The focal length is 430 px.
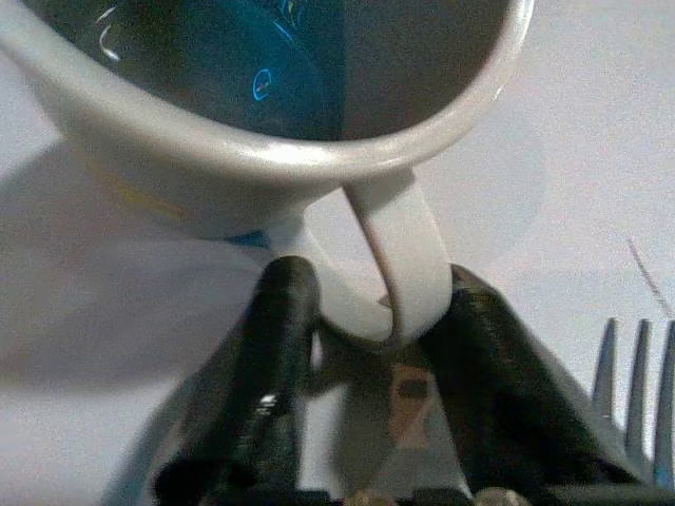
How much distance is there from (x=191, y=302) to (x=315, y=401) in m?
0.04

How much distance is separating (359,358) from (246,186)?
2.20 inches

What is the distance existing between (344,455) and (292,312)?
0.124ft

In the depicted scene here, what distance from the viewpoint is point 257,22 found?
0.398 feet

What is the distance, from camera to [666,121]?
17.0 cm

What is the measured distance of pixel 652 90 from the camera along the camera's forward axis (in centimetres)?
18.3

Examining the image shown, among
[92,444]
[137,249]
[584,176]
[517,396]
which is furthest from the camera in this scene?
[584,176]

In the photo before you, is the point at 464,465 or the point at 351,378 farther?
the point at 351,378

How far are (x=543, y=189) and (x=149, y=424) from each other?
0.14 meters

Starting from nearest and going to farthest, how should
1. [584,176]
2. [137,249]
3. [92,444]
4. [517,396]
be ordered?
1. [517,396]
2. [92,444]
3. [137,249]
4. [584,176]

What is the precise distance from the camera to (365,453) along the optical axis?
90 mm

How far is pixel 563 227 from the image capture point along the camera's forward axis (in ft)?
0.45

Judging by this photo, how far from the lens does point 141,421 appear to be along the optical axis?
87 mm

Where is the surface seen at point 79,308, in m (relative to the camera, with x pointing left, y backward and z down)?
(0.060, -0.098, 0.014)

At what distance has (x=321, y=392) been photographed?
0.10m

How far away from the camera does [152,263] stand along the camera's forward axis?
0.11 m

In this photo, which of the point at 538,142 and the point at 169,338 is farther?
the point at 538,142

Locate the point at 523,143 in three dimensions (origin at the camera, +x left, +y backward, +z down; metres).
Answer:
(-0.070, -0.157, -0.039)

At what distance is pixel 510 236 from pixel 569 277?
0.81 inches

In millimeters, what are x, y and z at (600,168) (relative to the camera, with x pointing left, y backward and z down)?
(-96, -154, -29)

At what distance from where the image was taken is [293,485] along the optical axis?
0.07 m

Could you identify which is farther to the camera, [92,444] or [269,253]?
[269,253]

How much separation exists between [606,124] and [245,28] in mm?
142
